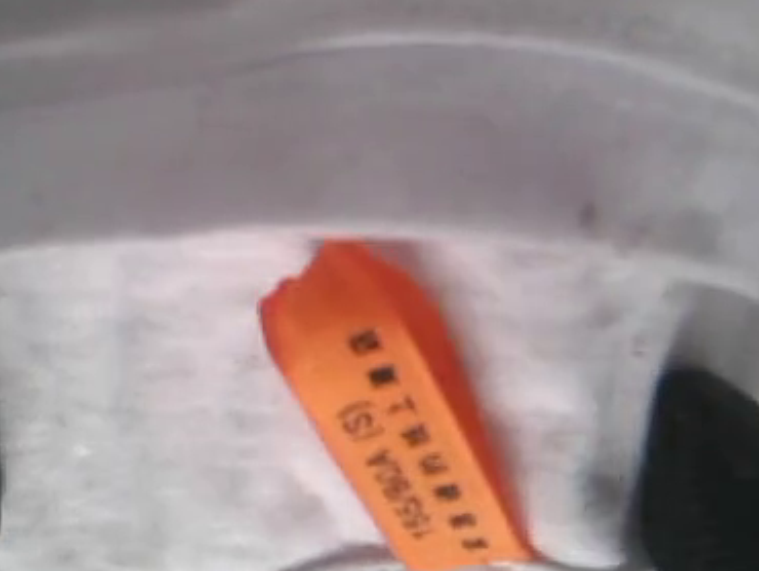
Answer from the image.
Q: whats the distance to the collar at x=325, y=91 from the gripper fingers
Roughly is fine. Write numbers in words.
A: Two inches.
